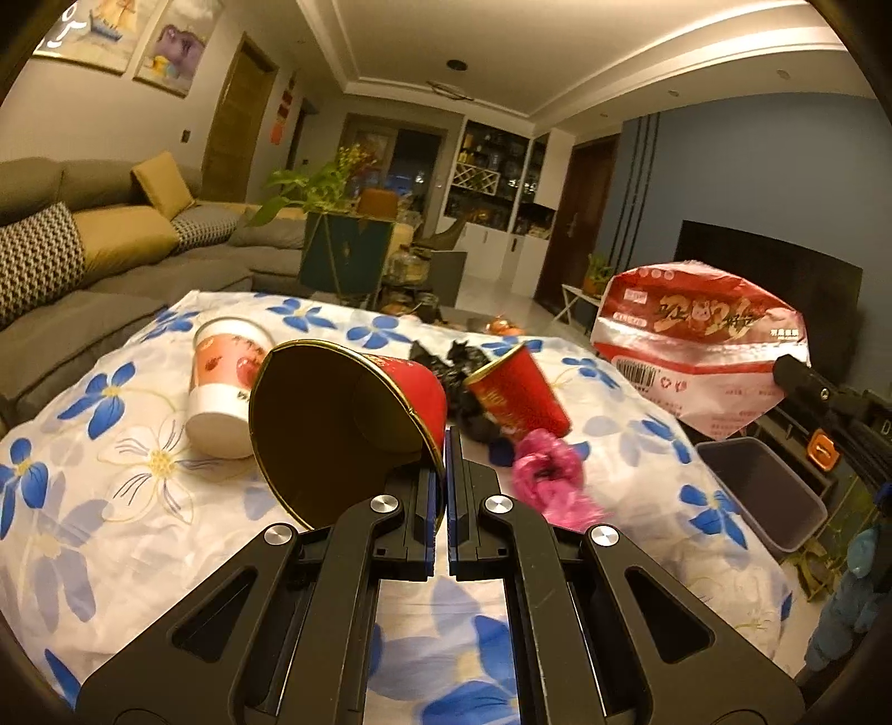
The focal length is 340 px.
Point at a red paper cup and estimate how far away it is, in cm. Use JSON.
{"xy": [512, 388], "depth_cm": 25.5}
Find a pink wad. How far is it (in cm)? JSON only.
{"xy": [546, 469], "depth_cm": 22.2}
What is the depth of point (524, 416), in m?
0.26
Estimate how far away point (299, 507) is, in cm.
11.7
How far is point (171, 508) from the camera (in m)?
0.13
